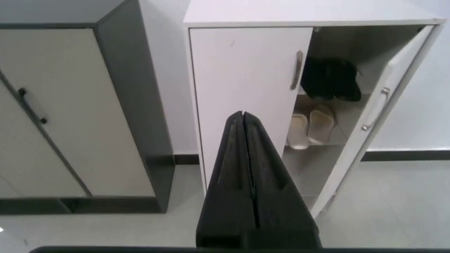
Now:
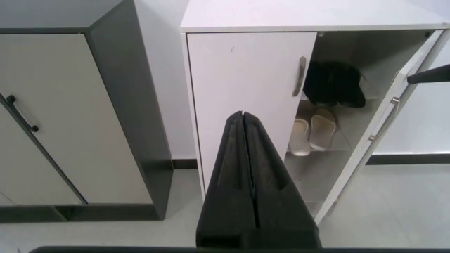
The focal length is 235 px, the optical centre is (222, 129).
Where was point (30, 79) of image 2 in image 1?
[40, 73]
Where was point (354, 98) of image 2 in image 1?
[350, 92]
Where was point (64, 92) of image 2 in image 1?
[72, 85]
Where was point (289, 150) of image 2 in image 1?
[287, 144]
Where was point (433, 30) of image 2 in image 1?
[424, 25]
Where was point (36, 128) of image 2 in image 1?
[44, 121]
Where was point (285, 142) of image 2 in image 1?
[284, 136]
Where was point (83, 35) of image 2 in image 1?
[91, 30]
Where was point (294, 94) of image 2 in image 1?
[291, 88]
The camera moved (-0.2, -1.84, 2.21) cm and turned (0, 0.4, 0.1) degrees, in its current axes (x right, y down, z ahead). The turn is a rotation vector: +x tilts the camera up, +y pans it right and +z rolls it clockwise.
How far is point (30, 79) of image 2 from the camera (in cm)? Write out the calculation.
Match in image 1: (40, 73)
Lens distortion: small
Corrected for the turn = (40, 73) rotated by (0, -0.4, -0.1) degrees = (37, 73)
Shift in x = 37 - 30 = 7 px, too small to triangulate
Estimated depth ≈ 48.9 cm
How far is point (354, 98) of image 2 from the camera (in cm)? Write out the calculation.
Match in image 1: (350, 92)
Lens distortion: small
Corrected for the turn = (350, 92) rotated by (0, -0.4, -0.1) degrees = (348, 92)
Shift in x = 348 - 354 = -6 px, too small to triangulate
Estimated depth ≈ 58.0 cm
